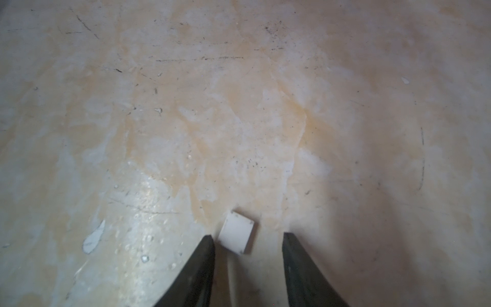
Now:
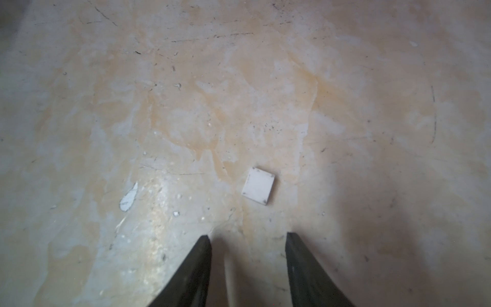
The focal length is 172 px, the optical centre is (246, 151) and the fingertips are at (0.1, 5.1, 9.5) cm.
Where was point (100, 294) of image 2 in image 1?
out of view
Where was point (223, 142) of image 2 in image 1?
[202, 178]
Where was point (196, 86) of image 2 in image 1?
[178, 112]
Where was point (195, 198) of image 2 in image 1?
[167, 241]
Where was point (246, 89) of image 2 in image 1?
[231, 120]
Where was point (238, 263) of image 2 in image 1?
out of view
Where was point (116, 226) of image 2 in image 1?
[77, 271]
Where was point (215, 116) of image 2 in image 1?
[196, 148]
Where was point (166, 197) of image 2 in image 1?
[135, 239]
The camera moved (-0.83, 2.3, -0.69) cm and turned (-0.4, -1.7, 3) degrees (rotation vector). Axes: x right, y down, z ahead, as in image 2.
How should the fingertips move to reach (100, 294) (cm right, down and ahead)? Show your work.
In image 1: out of view, so can't triangulate
Depth: about 9.3 cm
Right of the camera: about -8.0 cm
Down from the camera: about 7.3 cm
Offset = (right, down, depth) - fingertips = (-8.0, 7.3, 9.3) - (0.1, 5.1, 9.5) = (-8.1, 2.2, -0.2) cm
If I closed now, would that point be between the fingertips? no
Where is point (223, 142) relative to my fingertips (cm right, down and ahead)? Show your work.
In image 1: (202, 178)
Lens distortion: small
Without the rotation = (202, 178) rotated by (0.4, 1.7, -3) degrees = (209, 179)
Parallax in y = 179 - 142 = 37 px
Pixels from centre = 179 - 151 = 28 px
Depth = (focal length * move down - pixels from centre * move ahead) / parallax = (172 * 2.3 - 28 * (-0.69)) / 37 = (395.6 - (-19.32)) / 37 = 414.92 / 37 = 11.2 cm
Right of the camera = (x - centre x) * depth / focal length = (223 - 246) * 11.2 / 172 = -1.5 cm
Down from the camera = (y - centre y) * depth / focal length = (142 - 151) * 11.2 / 172 = -0.6 cm
Offset = (right, down, depth) - fingertips = (-1.5, -0.6, 11.2) - (0.1, 5.1, 9.5) = (-1.6, -5.7, 1.7) cm
If I closed now, would that point be between the fingertips? no
